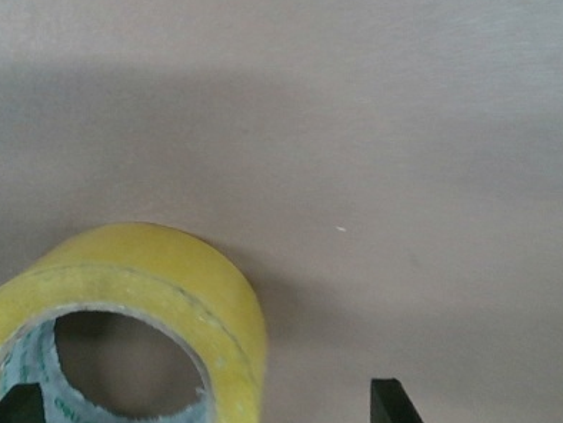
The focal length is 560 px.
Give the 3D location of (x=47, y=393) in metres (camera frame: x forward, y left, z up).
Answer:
(0.223, 0.096, -0.075)

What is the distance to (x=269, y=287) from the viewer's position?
222mm

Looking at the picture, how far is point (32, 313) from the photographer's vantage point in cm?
17.9

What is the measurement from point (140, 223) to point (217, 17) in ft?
0.276

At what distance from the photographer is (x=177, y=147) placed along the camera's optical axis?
209 mm

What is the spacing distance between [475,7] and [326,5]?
0.051m

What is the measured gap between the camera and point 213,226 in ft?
0.711

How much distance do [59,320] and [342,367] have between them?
12.0 cm

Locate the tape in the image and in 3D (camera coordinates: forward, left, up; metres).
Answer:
(120, 403), at (0.239, 0.070, -0.084)

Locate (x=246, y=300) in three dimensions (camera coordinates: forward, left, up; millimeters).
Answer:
(210, 13, -34)

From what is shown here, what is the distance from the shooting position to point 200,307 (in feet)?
0.588

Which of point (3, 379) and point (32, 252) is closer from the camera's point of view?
point (3, 379)

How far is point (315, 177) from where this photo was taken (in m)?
0.210

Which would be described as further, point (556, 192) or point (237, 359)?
point (556, 192)

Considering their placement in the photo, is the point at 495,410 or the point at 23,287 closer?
the point at 23,287

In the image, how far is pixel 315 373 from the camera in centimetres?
23.0

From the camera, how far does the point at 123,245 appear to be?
194 mm

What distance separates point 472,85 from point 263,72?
0.245ft
